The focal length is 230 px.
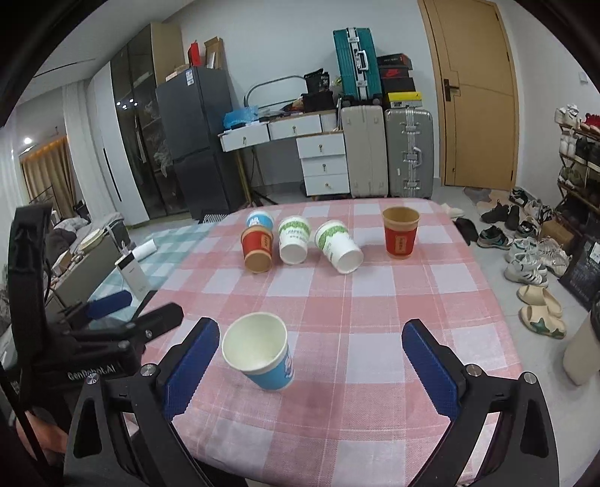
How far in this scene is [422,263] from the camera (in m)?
0.394

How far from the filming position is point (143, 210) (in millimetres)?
2656

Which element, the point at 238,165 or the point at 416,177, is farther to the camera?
the point at 238,165

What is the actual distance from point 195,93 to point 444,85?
240.1 centimetres

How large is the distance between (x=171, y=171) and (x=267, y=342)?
2723 mm

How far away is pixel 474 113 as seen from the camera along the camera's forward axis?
1607 millimetres

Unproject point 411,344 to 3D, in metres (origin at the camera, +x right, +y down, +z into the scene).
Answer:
(0.050, 0.042, 0.098)

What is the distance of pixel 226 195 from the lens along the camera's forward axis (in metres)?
2.065

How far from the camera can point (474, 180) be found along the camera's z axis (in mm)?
2025

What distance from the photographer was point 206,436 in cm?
19.4

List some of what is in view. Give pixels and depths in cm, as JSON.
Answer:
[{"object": "red cup", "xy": [400, 232], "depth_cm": 38.3}, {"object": "blue paper cup", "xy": [263, 352], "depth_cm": 27.2}]

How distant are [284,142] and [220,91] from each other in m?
0.908

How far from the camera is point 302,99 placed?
1.520 meters

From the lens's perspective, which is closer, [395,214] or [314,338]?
[314,338]

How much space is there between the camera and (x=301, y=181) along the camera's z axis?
2.387 metres

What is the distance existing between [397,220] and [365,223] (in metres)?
0.141

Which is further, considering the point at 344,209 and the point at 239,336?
the point at 344,209

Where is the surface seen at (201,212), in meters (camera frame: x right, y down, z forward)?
(-1.152, -0.489, 2.254)
